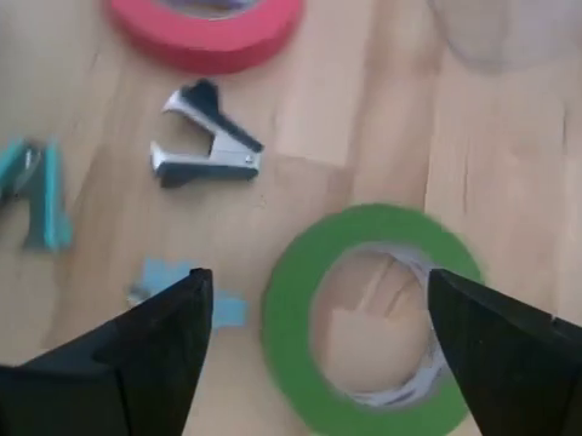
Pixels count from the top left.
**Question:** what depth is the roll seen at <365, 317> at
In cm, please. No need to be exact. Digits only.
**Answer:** 22

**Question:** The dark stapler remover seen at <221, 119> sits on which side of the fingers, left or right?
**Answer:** left

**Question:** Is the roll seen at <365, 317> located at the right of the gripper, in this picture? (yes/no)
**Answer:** Yes.

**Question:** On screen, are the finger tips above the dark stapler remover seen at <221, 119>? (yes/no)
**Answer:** No.

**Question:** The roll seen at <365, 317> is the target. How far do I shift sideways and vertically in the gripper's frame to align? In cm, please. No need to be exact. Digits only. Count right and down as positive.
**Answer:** [3, 7]

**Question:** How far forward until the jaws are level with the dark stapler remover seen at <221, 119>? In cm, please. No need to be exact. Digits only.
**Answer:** 10

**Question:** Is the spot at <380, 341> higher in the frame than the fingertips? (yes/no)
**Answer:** No.

